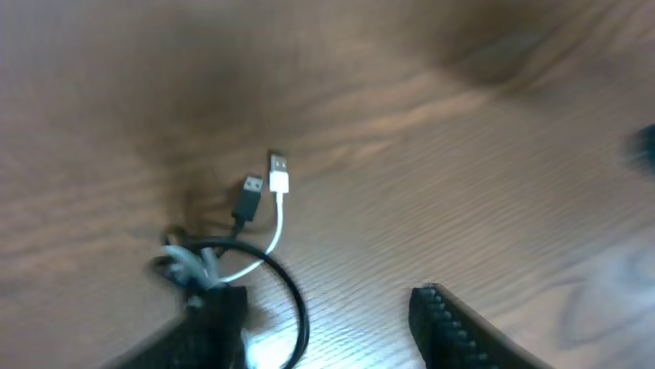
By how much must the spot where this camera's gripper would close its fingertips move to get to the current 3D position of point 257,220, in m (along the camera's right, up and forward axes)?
(-0.050, 0.009, 0.138)

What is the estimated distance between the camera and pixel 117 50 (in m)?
0.224

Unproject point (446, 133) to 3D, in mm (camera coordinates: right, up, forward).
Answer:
(96, 42, 272)

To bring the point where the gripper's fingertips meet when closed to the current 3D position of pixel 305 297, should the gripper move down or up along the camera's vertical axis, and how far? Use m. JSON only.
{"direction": "down", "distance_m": 0.046}

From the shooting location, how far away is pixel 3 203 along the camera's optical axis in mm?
202

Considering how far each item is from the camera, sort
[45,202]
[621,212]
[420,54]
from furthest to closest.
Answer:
[621,212]
[420,54]
[45,202]

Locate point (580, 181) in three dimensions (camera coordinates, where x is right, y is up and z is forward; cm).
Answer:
(22.6, 0.3, 29.7)

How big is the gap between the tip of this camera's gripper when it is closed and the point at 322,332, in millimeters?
158

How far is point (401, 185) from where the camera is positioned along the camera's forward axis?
25.9 centimetres

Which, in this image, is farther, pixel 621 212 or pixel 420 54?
pixel 621 212

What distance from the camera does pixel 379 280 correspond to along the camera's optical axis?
9.78 inches

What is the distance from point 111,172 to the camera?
0.710 ft

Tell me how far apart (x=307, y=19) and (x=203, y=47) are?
8.1cm

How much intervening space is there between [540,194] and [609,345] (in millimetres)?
146

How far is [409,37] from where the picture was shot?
0.895ft

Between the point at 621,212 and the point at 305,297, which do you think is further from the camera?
the point at 621,212

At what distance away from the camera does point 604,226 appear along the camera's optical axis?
298mm

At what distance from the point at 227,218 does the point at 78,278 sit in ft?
0.320

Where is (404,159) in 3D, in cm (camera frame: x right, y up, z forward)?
(5.9, 2.0, 26.2)

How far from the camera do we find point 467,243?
26.7 cm

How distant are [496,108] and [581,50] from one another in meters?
0.115

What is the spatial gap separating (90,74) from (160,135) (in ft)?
0.197

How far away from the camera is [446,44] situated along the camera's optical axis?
0.917 ft

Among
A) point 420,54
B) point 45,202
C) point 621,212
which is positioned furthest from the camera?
point 621,212

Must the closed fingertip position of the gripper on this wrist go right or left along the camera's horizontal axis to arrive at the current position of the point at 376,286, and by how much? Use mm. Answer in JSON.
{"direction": "right", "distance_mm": 35}

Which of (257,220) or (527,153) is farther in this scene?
(527,153)

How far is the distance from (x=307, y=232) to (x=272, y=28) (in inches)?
6.07
